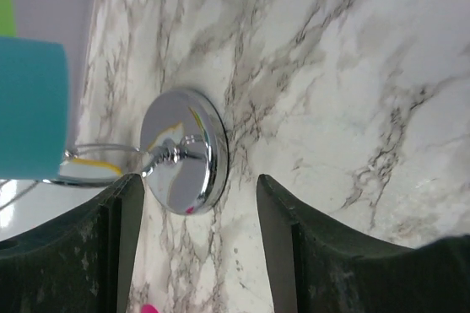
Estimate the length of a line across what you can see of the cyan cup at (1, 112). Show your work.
True size ~ 7.6 cm
Edge pixels: (0, 178), (4, 37)
Size in pixels = sqrt((4 - 0)**2 + (178 - 37)**2) = 141 px
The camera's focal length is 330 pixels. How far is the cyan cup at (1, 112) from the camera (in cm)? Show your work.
Distance from the camera = focal length * true size / size in pixels = 330 * 7.6 / 141 = 17.8 cm
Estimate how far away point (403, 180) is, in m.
0.217
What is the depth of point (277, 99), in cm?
28.8
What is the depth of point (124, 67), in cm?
48.9
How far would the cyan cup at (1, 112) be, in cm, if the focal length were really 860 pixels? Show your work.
Distance from the camera = focal length * true size / size in pixels = 860 * 7.6 / 141 = 46.4 cm
